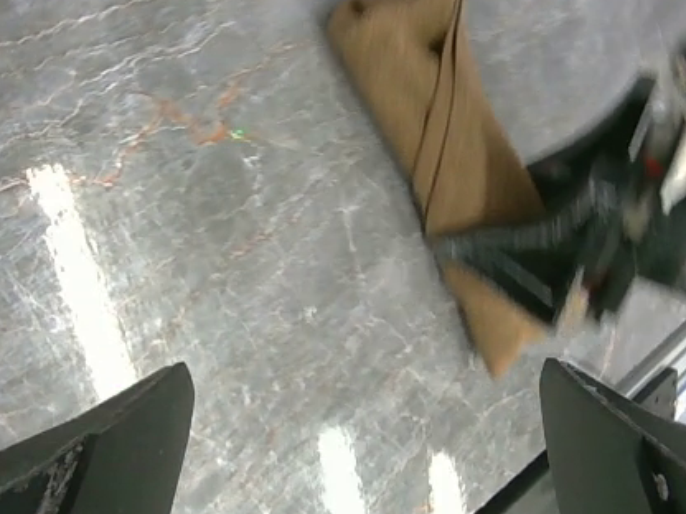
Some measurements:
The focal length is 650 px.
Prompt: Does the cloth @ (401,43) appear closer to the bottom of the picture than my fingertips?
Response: No.

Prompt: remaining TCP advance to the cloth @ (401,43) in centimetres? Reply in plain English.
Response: Measured along the approach axis, the fingertips are short of the cloth by 19.3 cm.

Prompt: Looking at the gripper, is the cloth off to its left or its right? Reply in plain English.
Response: With respect to the fingers, the cloth is located on the right.

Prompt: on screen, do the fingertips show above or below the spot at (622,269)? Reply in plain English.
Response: In the photo, the fingertips are below the spot at (622,269).

